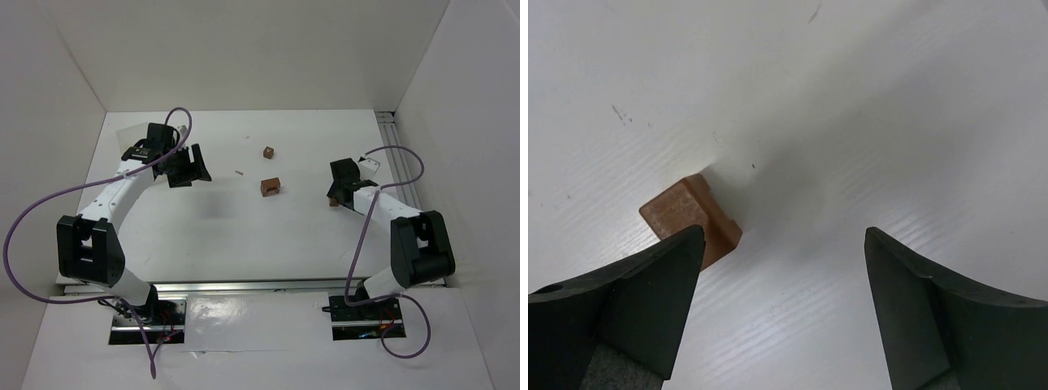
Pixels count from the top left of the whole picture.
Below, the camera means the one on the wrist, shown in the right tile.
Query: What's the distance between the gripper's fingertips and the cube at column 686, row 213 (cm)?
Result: Roughly 5.1 centimetres.
